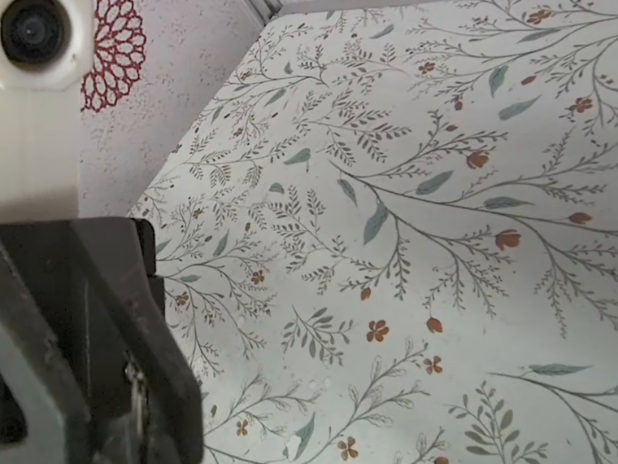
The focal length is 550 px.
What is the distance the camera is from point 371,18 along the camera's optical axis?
660 mm

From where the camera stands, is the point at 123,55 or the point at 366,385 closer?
the point at 366,385

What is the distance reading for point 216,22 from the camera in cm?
80.1

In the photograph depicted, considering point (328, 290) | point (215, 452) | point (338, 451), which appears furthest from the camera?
point (328, 290)

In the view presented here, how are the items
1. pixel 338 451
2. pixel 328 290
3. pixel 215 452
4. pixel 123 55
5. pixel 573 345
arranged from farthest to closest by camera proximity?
pixel 123 55, pixel 328 290, pixel 215 452, pixel 338 451, pixel 573 345

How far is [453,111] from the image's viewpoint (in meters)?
0.52

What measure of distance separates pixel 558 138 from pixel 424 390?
0.644ft

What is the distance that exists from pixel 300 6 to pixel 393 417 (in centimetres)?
56.4

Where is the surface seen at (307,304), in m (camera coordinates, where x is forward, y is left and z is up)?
(0.481, 0.006, -0.054)

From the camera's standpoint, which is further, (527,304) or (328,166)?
(328,166)

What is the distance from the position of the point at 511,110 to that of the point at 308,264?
196 mm

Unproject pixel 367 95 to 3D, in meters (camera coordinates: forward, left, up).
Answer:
(0.590, -0.055, 0.133)

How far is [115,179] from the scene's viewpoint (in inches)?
29.38

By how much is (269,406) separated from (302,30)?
0.47m

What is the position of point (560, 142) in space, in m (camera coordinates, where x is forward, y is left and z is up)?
(0.455, -0.169, 0.064)

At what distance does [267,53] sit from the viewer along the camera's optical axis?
2.432 ft

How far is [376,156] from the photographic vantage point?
0.54 m

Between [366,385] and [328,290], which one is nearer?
[366,385]

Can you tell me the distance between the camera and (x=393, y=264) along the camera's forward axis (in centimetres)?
46.4

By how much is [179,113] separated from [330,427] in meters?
0.52

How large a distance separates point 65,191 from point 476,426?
11.50 inches

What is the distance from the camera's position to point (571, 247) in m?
0.41

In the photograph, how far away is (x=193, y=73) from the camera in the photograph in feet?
2.61
